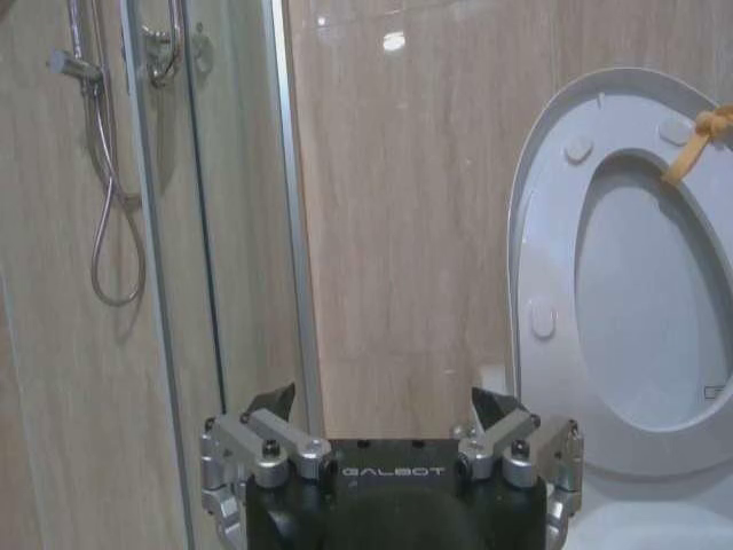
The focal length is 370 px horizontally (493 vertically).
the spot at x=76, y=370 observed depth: 0.992 m
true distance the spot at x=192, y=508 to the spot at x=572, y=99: 0.730 m
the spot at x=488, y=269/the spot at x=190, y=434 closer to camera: the spot at x=190, y=434
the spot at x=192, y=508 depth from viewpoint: 0.495 m
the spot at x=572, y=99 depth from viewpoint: 0.597 m
